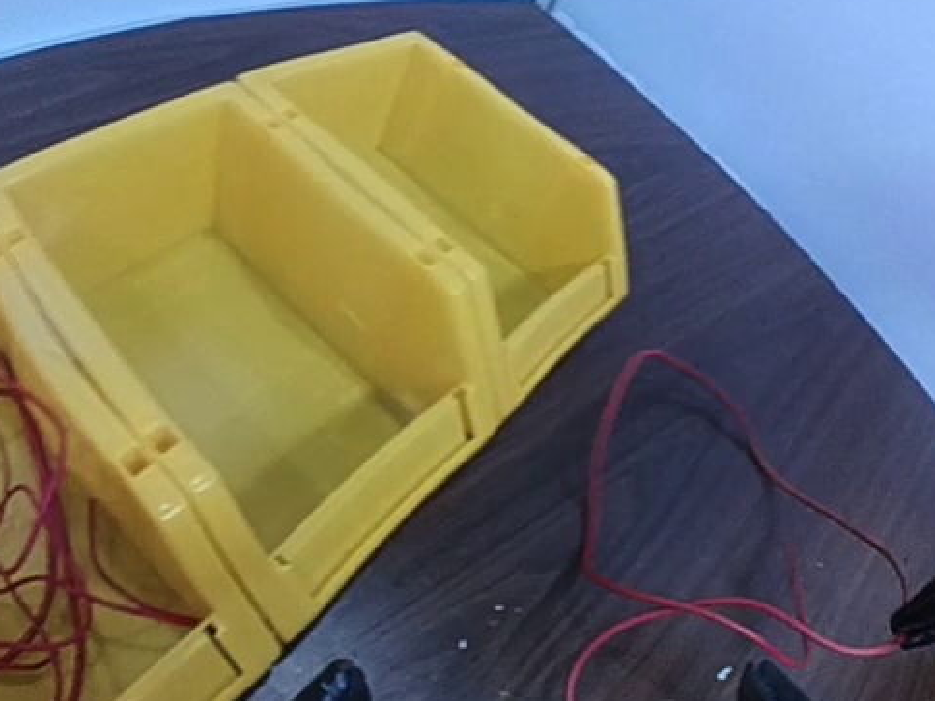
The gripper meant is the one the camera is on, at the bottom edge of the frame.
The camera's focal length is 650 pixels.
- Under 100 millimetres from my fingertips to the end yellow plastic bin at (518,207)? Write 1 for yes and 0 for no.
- 0
